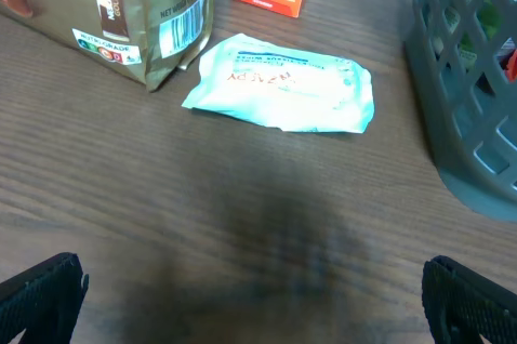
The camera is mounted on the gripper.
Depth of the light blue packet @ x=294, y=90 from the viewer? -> About 23.5 cm.
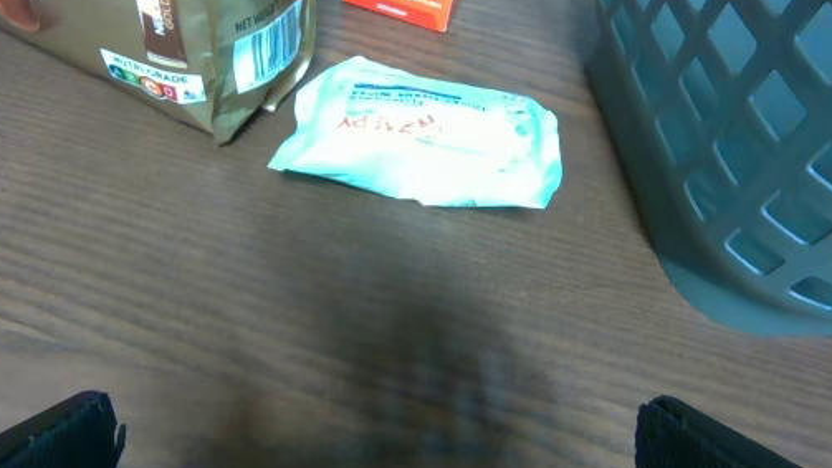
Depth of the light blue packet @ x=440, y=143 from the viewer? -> About 23.4 cm.
